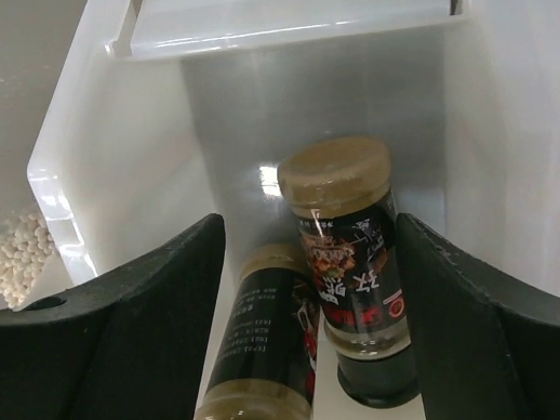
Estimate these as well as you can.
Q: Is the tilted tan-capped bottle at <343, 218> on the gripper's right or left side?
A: Confirmed: right.
